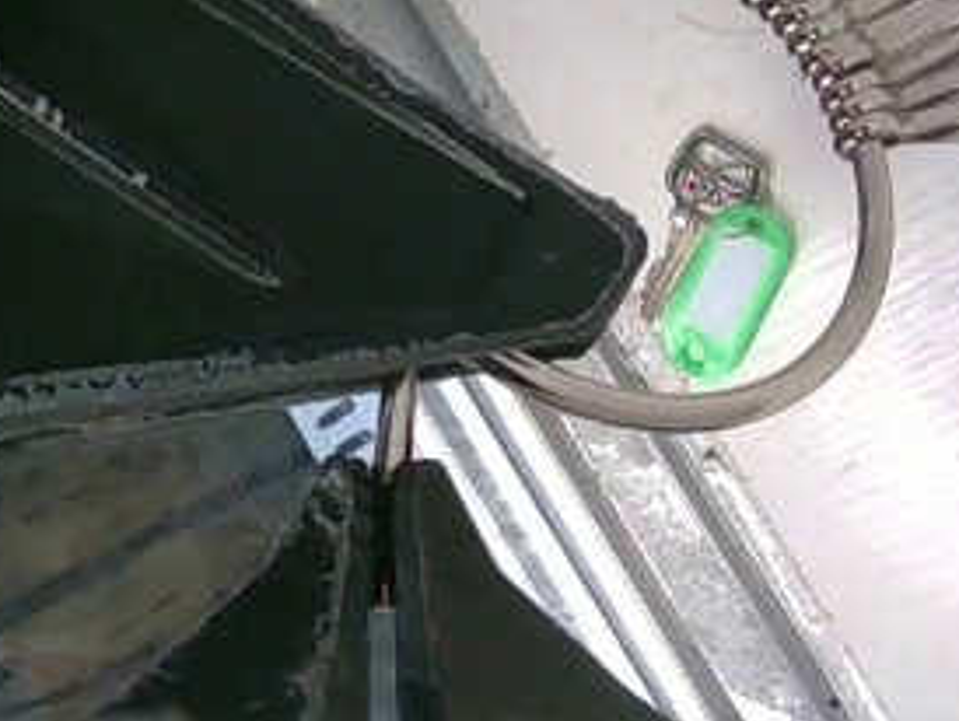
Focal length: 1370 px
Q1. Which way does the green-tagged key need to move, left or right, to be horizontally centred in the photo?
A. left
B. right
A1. A

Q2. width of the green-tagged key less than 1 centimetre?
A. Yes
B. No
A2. B

